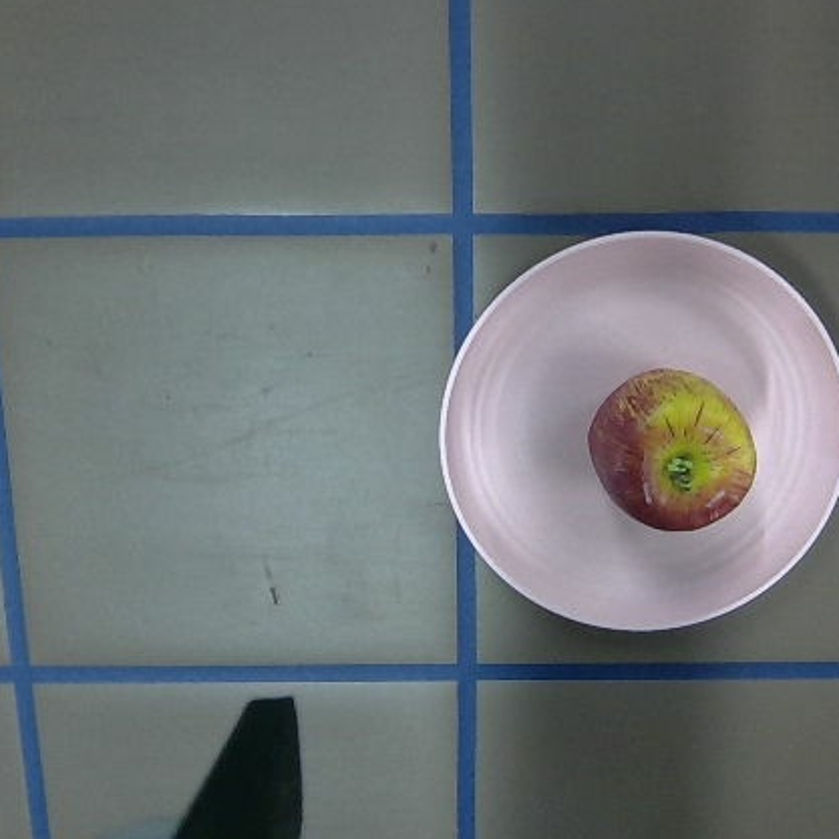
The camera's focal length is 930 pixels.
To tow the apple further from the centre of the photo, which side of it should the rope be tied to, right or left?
right
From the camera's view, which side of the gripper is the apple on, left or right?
right
